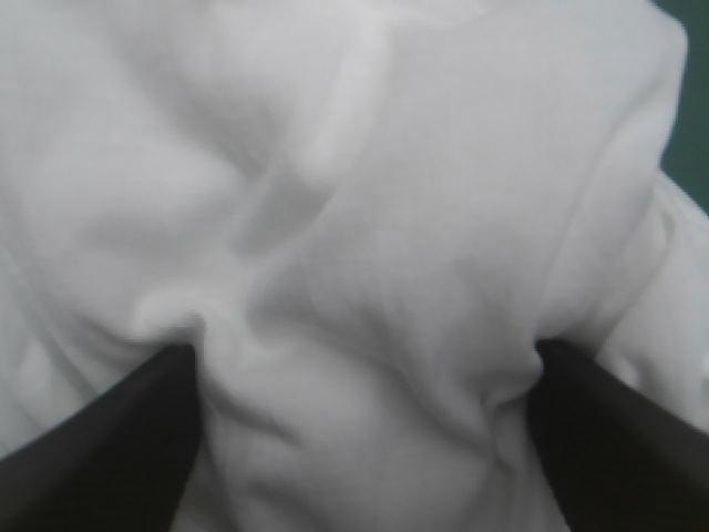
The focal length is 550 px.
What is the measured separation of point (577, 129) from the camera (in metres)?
0.102

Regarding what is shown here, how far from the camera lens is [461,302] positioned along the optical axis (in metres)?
0.102

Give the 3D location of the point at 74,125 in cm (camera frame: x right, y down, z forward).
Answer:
(-5.8, -2.4, 11.5)

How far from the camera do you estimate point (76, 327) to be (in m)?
0.116

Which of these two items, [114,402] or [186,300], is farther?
[186,300]

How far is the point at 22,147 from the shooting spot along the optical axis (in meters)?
0.115

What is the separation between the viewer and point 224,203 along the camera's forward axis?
0.377 feet

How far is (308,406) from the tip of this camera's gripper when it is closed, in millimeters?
17

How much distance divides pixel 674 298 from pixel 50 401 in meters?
0.133

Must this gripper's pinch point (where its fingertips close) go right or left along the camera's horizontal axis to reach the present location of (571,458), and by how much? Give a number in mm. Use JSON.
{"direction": "right", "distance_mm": 39}

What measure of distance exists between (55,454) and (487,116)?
90mm

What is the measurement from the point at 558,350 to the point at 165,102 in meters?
0.095

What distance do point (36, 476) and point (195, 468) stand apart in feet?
0.167

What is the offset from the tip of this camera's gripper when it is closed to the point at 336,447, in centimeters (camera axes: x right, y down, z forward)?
(-0.5, 0.8, -1.4)

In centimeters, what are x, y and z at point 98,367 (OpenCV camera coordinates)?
(-5.5, 2.7, 11.9)

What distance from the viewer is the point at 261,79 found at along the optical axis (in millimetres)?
108

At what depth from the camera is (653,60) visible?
0.106m

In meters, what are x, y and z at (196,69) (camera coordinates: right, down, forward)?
(-0.031, -0.034, 0.110)

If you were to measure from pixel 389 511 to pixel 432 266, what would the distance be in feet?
0.172

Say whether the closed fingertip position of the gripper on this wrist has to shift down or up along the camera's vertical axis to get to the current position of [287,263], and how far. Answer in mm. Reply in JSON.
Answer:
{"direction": "up", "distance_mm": 28}

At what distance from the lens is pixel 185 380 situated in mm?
112

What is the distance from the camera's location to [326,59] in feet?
0.355
